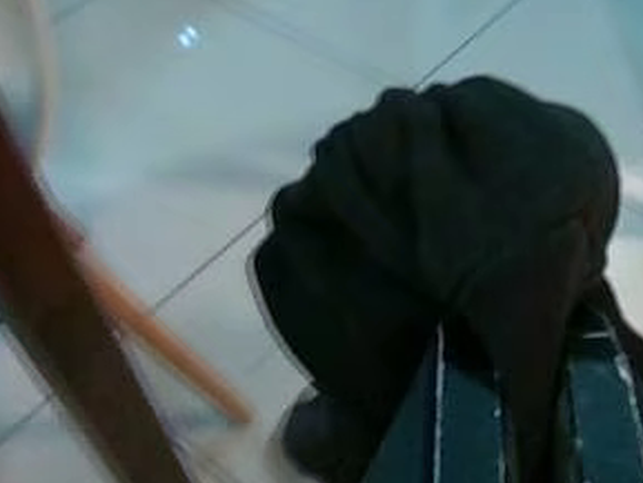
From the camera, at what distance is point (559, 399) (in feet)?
0.263

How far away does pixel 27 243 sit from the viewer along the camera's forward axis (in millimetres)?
521

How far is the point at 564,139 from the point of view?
109mm

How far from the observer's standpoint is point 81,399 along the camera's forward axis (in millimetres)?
610

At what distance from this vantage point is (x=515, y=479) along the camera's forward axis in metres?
0.073

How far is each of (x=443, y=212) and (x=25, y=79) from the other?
0.630m

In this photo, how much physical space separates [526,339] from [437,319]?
1.1cm

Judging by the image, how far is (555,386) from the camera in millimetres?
83

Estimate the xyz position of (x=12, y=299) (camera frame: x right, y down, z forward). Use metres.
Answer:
(-0.170, 0.032, 0.534)

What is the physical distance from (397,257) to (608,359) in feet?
0.089

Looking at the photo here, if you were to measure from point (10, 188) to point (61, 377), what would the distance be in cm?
14.6

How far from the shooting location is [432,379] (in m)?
0.082

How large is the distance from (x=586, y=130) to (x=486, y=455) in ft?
0.181

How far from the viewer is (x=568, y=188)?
0.332 ft

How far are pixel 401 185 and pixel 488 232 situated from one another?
0.046ft

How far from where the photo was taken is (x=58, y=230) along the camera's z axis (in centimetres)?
53.6

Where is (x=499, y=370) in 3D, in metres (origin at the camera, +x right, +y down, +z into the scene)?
(0.017, 0.012, 0.084)

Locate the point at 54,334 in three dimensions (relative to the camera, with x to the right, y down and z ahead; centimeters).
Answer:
(-15.6, 5.5, 56.6)
